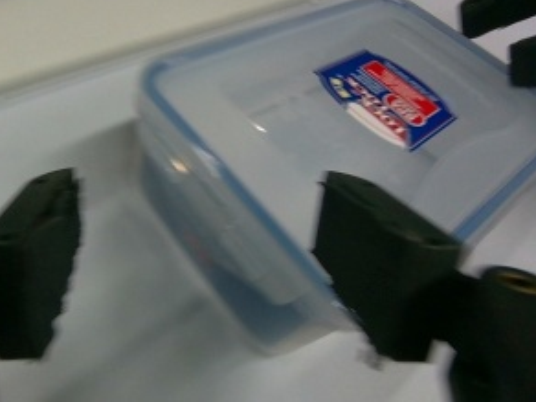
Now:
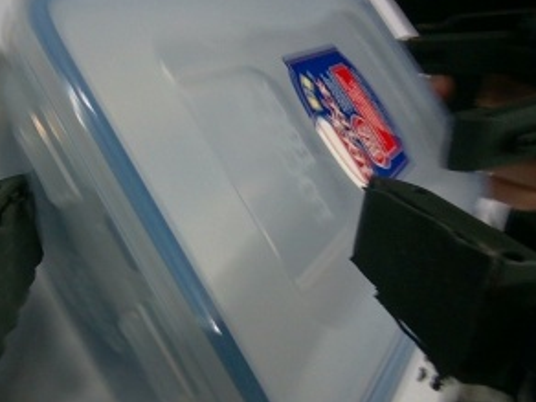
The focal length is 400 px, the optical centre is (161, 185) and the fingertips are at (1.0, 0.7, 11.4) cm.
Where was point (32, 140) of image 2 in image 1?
[165, 149]
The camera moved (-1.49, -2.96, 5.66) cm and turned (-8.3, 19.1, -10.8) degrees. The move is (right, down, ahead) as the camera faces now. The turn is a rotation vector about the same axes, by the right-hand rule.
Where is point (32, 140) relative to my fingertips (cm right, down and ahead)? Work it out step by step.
Same point in image 1: (165, 149)
Lens distortion: small
Corrected for the turn = (165, 149) rotated by (8.3, -19.1, 10.8) degrees = (39, 74)
Parallax in y = 74 − 140 = -66 px
Pixels from centre = 74 − 185 = -111 px
Depth = (focal length × move down − pixels from centre × move ahead) / parallax = (400 × (-2.96) − (-111) × 5.66) / (-66) = (-1184 − (-628.26)) / (-66) = -555.74 / (-66) = 8.4 cm
Right of the camera = (x − centre x) × depth / focal length = (32 − 161) × 8.4 / 400 = -2.7 cm
Down from the camera = (y − centre y) × depth / focal length = (140 − 185) × 8.4 / 400 = -0.9 cm
Offset = (right, down, depth) − fingertips = (-2.7, -0.9, 8.4) − (1.0, 0.7, 11.4) = (-3.7, -1.6, -3.0) cm
Is that point where the fingertips would close? no
